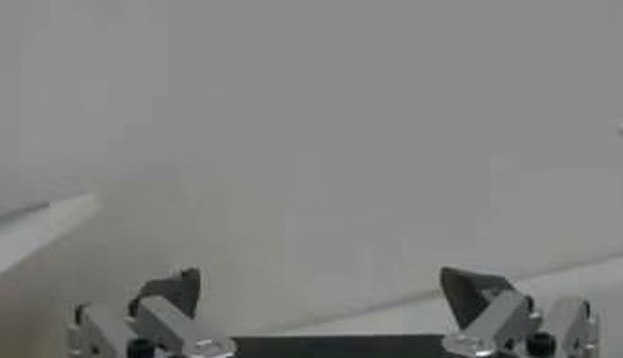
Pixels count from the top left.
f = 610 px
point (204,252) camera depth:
681 millimetres
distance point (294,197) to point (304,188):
14 millimetres
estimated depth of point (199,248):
681 millimetres
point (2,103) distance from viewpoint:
659 millimetres
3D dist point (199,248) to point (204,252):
7 millimetres
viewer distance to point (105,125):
658 millimetres
